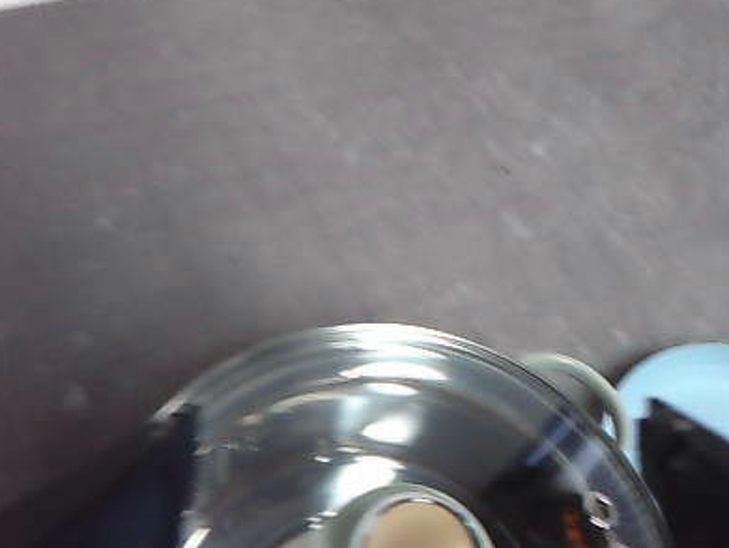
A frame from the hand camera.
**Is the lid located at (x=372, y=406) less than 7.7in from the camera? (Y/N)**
N

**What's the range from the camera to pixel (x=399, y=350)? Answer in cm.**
40.7cm

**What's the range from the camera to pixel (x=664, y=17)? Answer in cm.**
80.4cm

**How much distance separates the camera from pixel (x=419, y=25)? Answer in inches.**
29.3in

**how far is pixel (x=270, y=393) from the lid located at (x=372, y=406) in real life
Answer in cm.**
5.0cm

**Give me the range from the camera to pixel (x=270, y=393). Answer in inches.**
15.5in

